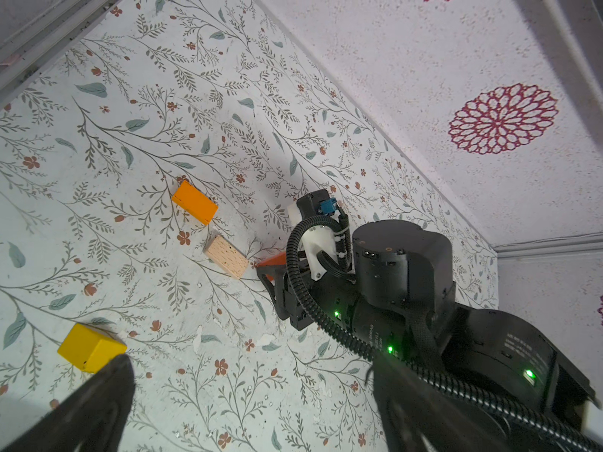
<question>Work out how far the spot at [49, 161] is from the camera's viewpoint.</question>
<answer>24.0 cm.</answer>
<question>At what distance from the camera does the spot at [150, 368] appear?</question>
<answer>26.7 cm.</answer>
<question>How far is the spot at [1, 71] from where the picture was taken?</question>
<answer>24.4 cm.</answer>
<question>The spot at [484, 375] — depth?</question>
<answer>19.6 cm.</answer>
